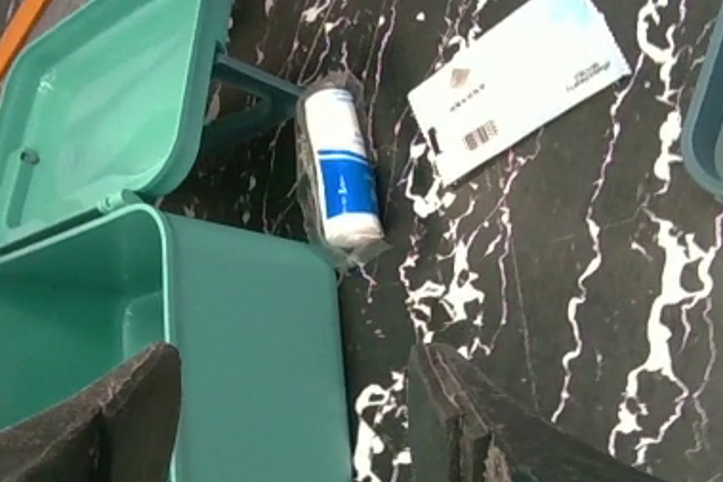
Q1. Need depth of the white card @ x=550, y=56 from the camera. Answer in a sentence.
A1. The camera sees the white card @ x=550, y=56 at a depth of 34.7 cm.

Q2. Estimate the physical length of the white card @ x=550, y=56 from the picture. Answer in a sentence.
A2. Physically, the white card @ x=550, y=56 is about 10.0 cm in length.

